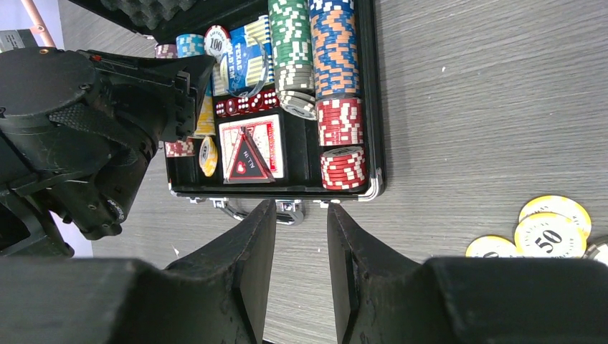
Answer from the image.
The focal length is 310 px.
1. What's the z-distance of pixel 59,64 from the camera? A rough figure will do. Don't use digits.
sixteen centimetres
2. Hey, which is nearer the camera, pixel 59,69 or pixel 405,44?
pixel 59,69
3. Which one is more distant from the lens: pixel 104,263 or pixel 182,226?
pixel 182,226
